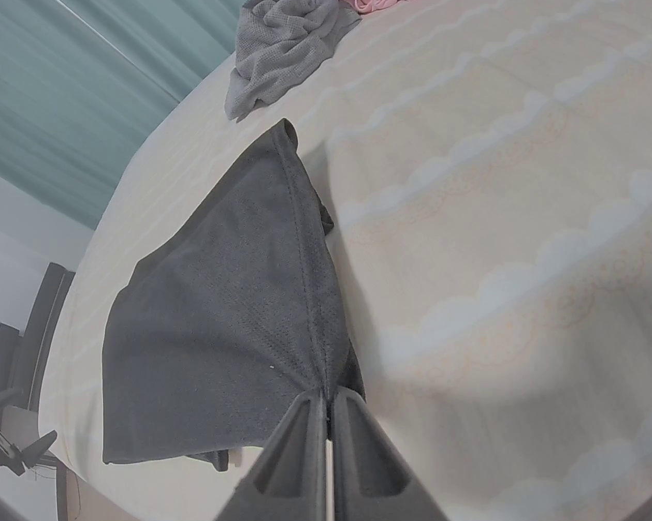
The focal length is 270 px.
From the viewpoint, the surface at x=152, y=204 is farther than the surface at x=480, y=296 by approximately 34.3 centimeters.
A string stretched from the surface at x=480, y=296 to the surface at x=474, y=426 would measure 5.0 centimeters.
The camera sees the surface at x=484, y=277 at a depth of 10.3 centimeters.
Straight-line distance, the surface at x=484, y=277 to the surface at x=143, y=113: 198.4 centimeters.
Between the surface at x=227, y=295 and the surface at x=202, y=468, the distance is 10.8 centimeters.
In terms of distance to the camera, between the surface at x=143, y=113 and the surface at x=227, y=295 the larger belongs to the surface at x=143, y=113.
